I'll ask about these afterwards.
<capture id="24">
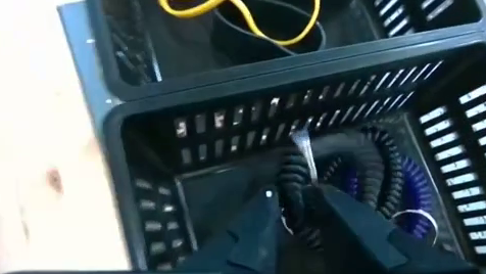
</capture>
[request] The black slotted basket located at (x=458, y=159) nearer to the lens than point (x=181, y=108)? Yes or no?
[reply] No
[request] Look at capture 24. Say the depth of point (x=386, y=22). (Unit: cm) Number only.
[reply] 33.6
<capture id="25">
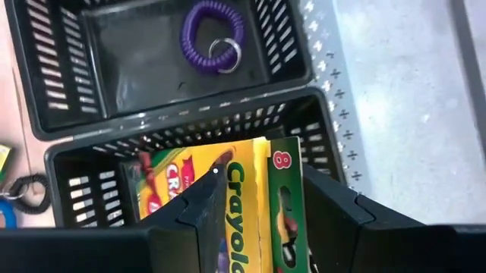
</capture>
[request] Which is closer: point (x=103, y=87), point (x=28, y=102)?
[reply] point (x=28, y=102)
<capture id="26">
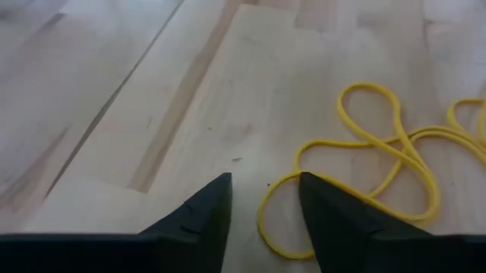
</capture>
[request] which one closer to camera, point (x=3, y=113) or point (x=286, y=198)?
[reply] point (x=286, y=198)
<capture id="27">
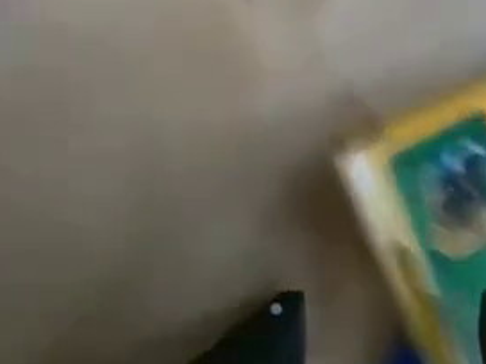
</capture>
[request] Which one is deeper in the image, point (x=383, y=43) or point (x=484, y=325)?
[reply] point (x=383, y=43)
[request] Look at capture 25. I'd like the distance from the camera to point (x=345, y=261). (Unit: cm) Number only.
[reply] 6.8
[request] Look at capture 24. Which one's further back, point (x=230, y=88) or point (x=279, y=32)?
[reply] point (x=279, y=32)
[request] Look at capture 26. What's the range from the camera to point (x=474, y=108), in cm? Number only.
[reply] 11.6
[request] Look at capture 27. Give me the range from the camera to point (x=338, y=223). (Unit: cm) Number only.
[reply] 11.7
